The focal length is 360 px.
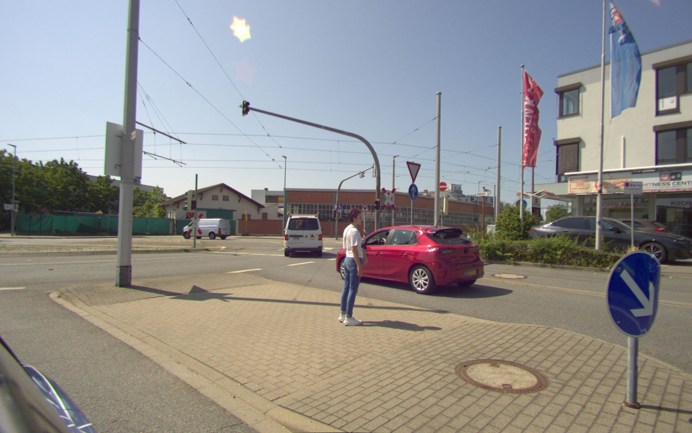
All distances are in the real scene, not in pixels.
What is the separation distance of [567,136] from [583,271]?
16.8 m

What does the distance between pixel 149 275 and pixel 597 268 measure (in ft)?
45.0

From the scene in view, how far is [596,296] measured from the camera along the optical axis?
7569 millimetres

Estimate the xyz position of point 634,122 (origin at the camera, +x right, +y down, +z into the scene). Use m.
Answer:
(16.95, -5.18, 20.76)

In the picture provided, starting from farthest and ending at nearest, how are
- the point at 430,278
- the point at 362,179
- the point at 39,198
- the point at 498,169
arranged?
the point at 39,198, the point at 362,179, the point at 498,169, the point at 430,278

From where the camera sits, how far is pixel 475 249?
7339 millimetres

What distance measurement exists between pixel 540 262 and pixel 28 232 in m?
47.5

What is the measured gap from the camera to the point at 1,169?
157 feet

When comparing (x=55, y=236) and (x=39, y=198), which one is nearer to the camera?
(x=55, y=236)

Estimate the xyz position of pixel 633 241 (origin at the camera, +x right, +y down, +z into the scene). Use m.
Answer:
(9.76, 0.85, 11.99)

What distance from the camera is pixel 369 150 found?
19.9 meters

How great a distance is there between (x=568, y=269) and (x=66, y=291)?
1337cm

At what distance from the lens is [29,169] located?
51118 mm

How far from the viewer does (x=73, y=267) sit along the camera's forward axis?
13001 millimetres

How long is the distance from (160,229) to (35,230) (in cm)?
1189

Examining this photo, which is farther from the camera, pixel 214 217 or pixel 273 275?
pixel 214 217

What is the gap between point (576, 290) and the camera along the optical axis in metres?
8.18

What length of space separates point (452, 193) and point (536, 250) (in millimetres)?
10729

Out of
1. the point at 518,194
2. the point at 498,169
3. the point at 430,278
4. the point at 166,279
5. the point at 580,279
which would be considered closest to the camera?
the point at 430,278

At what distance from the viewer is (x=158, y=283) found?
9617mm

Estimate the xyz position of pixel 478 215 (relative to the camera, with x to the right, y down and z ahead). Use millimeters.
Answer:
(23974, 91, 62689)

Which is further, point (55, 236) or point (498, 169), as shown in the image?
point (55, 236)

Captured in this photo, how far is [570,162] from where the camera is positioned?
23.3 m
